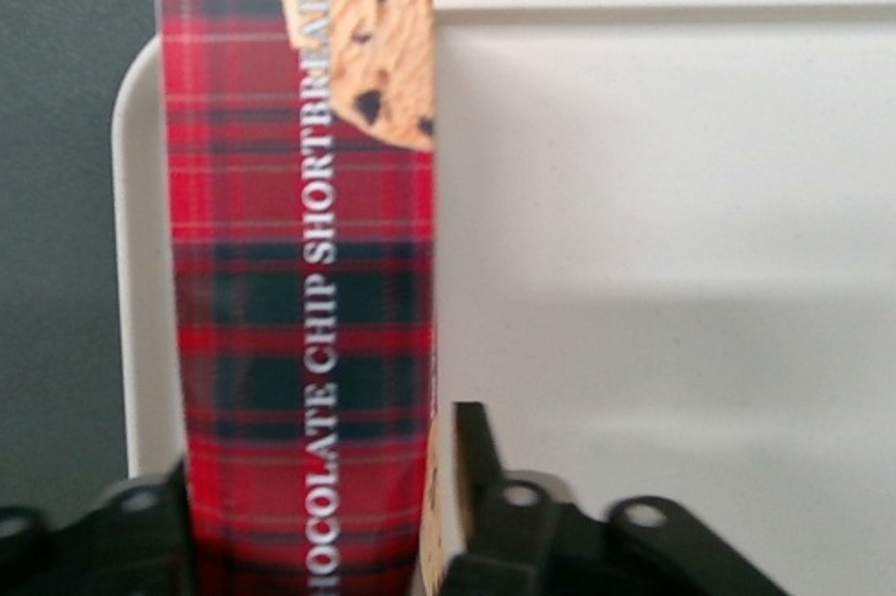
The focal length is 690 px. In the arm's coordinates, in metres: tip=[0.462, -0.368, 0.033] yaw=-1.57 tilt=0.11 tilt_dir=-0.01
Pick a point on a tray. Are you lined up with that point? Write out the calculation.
Tray: at (698, 204)
Spot straight below the gripper: (340, 425)
Gap right in the picture ~ 0.095 m
Gap up in the picture ~ 0.050 m
Picture right, in the arm's axes = (cos(yaw), sin(yaw)) = (cos(-1.57), sin(-1.57)) = (0.001, -1.000)
Picture up, in the arm's axes = (-sin(yaw), cos(yaw)) = (1.000, 0.001)
Move = gap right * picture right + gap up * picture up = 0.095 * (0.001, -1.000) + 0.050 * (1.000, 0.001) = (0.050, -0.095) m
New position = tip + move = (0.462, -0.368) + (0.050, -0.095) = (0.512, -0.463) m
Distance to move = sqrt(0.050**2 + (-0.095)**2) = 0.107 m
Lined up (within 0.02 m)? 0.107 >= 0.02, so no
